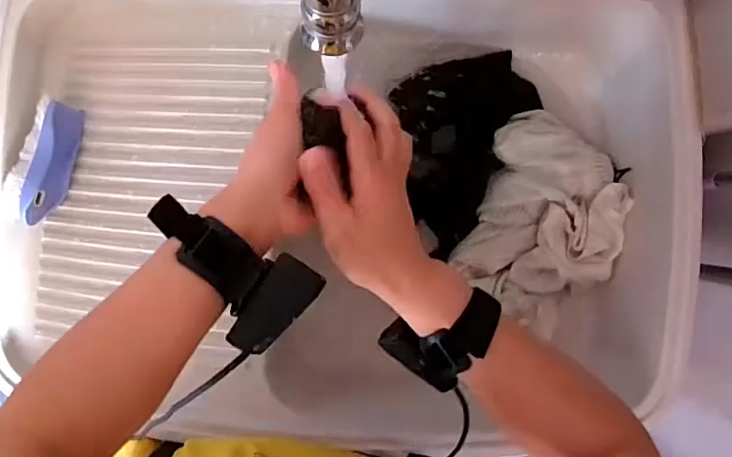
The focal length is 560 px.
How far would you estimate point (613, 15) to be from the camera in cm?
55.0

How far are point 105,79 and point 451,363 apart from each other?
1.566 feet

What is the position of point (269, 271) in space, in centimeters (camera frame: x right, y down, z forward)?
(-6.1, 2.9, 35.5)

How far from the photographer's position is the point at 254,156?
363 mm

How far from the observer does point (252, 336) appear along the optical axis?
13.93 inches

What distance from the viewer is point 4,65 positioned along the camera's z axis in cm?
50.2

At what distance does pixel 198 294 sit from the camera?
0.332m

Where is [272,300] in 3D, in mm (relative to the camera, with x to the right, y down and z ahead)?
(-59, 47, 354)

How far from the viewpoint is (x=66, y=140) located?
0.527 meters

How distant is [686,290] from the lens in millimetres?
533

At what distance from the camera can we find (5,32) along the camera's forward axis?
0.495 meters

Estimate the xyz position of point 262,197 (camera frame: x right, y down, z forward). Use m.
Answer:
(-0.068, -0.020, 0.362)

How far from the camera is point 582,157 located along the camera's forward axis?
646 mm
